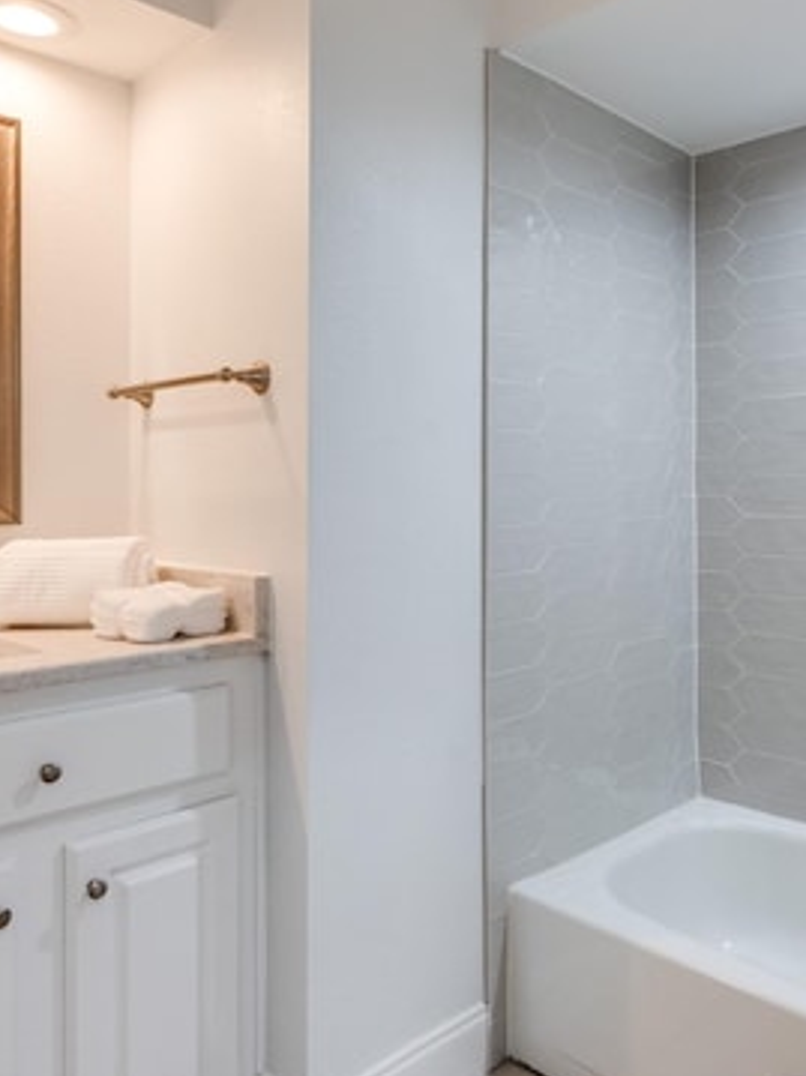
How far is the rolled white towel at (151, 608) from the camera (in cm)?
159.3
